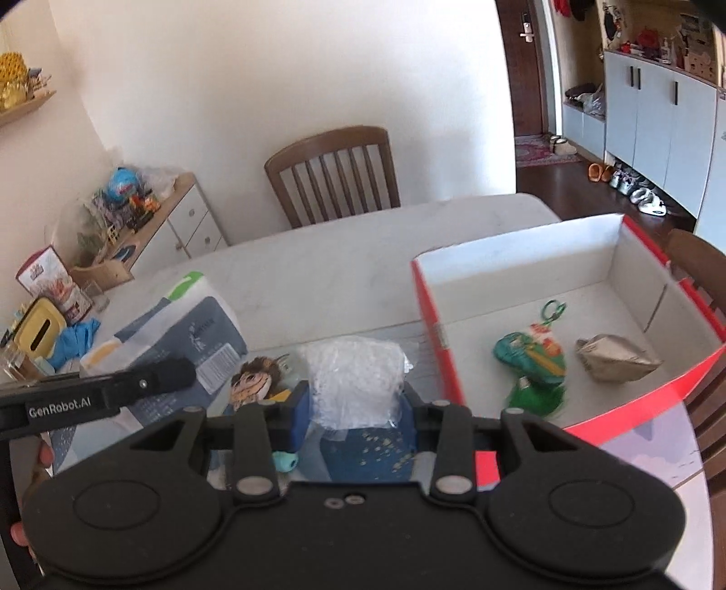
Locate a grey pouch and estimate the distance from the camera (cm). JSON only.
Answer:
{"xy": [614, 358], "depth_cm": 24.8}

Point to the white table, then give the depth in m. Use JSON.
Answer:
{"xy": [327, 272], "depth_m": 0.538}

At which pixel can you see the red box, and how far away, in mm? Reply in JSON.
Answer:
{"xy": [438, 343], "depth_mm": 272}

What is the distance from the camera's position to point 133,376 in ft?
0.424

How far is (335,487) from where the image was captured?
2.28 inches

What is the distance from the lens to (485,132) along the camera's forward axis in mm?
1107

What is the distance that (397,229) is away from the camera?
0.571m

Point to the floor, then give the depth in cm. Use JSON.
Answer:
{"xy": [605, 198], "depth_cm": 168.9}

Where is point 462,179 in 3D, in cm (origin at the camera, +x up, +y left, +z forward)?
(52.8, -43.6, 125.7)

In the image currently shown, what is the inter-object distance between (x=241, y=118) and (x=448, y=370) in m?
1.192

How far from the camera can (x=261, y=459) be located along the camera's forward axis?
0.066 m

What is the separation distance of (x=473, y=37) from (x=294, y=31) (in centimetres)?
61.8

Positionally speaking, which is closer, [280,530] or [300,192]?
[280,530]

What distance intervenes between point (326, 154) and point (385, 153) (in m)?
0.208

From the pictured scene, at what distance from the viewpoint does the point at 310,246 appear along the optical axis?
603mm

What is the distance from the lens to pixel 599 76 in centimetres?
170.1

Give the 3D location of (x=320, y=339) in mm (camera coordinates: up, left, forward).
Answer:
(-39, 46, 442)

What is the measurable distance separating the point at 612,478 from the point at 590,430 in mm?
192

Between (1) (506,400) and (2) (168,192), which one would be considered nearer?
(1) (506,400)

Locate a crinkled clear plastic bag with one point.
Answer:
(358,381)

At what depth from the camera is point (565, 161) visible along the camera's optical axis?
6.942 ft

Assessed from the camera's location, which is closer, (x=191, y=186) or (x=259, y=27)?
(x=259, y=27)

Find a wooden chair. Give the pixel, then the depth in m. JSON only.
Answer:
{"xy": [336, 172], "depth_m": 1.176}
